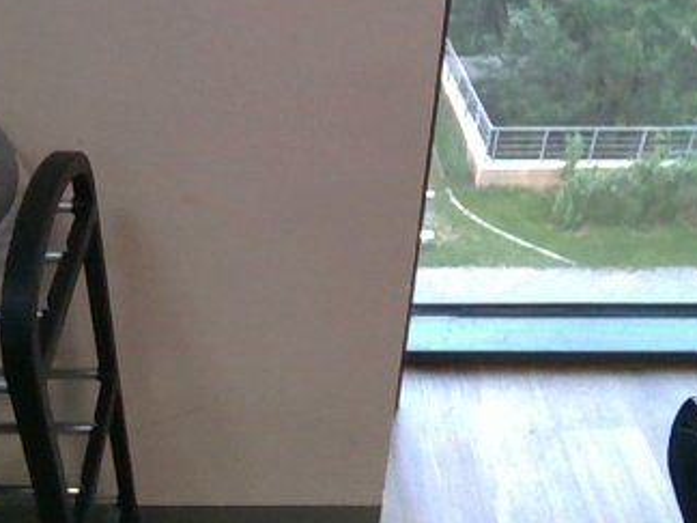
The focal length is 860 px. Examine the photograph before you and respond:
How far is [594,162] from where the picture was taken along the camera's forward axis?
112.2 centimetres

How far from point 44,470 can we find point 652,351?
1.056 meters

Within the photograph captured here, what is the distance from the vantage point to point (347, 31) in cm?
57.2

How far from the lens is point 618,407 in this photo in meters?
1.215

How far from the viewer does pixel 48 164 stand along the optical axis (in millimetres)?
473

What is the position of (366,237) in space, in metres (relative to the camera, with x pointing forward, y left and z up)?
(0.674, -0.013, 0.019)

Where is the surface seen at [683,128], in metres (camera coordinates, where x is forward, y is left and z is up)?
(1.112, -0.412, 0.167)

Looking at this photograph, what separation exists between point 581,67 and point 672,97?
129 mm

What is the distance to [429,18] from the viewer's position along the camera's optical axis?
576 mm

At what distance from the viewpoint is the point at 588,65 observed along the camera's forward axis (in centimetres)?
104.1

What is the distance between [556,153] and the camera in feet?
3.636

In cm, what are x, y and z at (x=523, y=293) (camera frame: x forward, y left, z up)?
(122.6, -23.9, -4.3)

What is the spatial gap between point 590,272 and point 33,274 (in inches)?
37.74

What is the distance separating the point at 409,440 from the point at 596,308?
0.361 meters

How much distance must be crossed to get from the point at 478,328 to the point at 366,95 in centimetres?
72.4

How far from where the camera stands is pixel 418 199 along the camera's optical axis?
659 mm

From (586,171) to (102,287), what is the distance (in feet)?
2.367

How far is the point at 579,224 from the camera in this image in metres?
1.178
